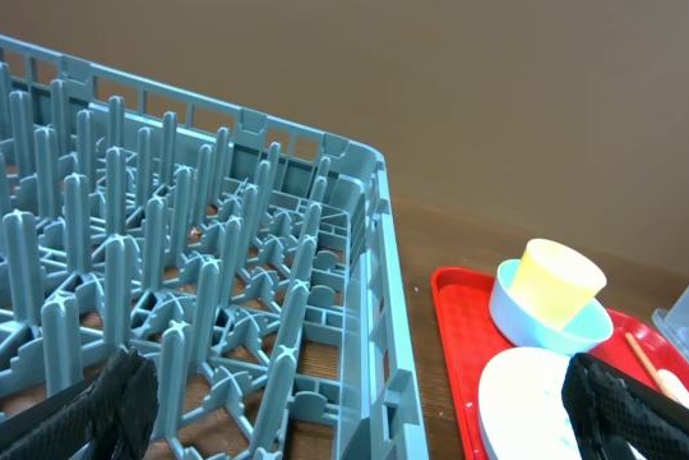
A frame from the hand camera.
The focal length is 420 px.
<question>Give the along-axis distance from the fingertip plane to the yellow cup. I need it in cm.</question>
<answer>24.1 cm</answer>
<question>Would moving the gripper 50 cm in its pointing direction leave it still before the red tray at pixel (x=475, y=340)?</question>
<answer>no</answer>
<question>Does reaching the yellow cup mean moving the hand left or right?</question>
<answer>right</answer>
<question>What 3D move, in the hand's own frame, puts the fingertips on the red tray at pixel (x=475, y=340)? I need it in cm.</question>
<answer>11.0 cm to the right / 19.6 cm down / 24.0 cm forward</answer>
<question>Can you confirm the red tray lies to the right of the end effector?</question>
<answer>yes</answer>
